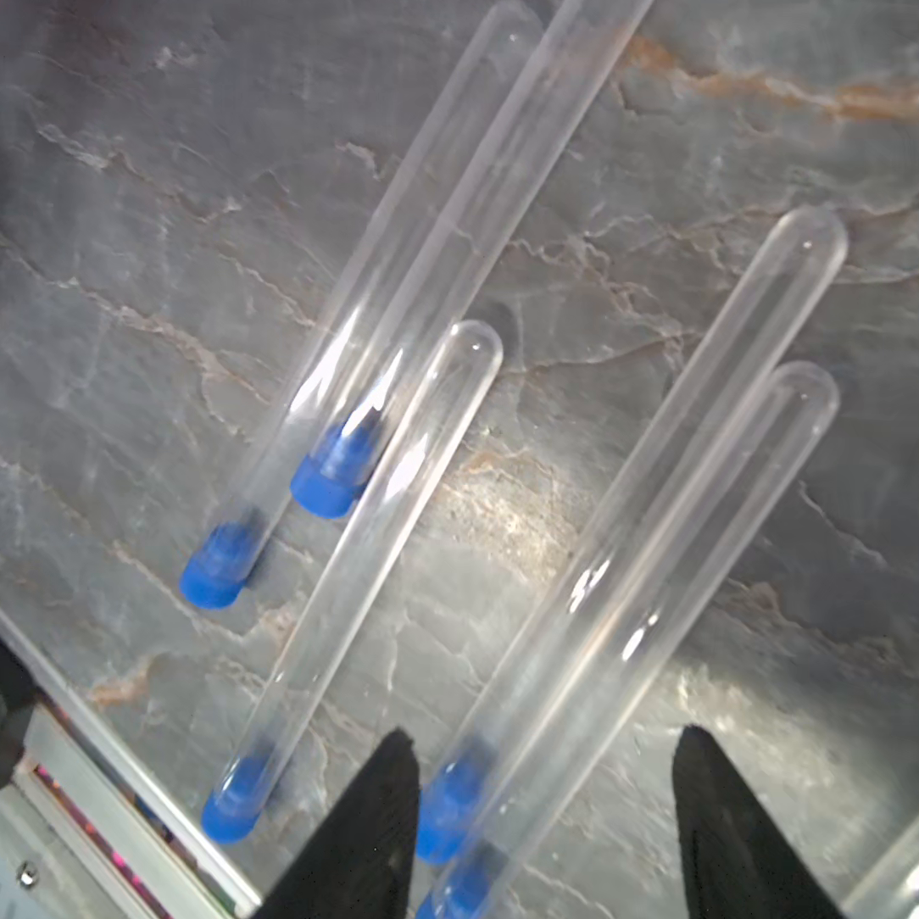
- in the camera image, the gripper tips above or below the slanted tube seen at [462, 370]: below
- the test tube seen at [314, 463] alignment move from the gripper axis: left by 5.6 cm / up by 2.2 cm
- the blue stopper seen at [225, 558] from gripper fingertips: 10.6 cm
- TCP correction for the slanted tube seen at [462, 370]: left by 2.0 cm / up by 4.2 cm
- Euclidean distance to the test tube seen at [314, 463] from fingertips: 8.5 cm
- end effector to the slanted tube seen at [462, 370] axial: 6.5 cm
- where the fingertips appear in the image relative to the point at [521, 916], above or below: above
